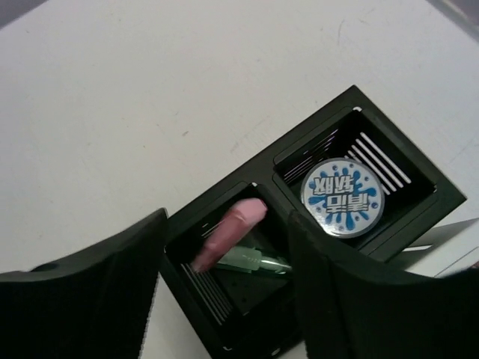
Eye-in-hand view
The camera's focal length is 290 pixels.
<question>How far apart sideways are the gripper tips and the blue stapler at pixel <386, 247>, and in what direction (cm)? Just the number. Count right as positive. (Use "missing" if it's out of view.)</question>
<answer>missing</answer>
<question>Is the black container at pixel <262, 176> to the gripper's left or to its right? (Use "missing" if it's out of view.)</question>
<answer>right</answer>
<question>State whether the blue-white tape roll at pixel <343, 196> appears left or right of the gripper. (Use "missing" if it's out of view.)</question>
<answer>right</answer>
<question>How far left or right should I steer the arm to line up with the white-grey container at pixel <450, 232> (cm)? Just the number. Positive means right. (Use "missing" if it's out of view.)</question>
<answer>15</answer>
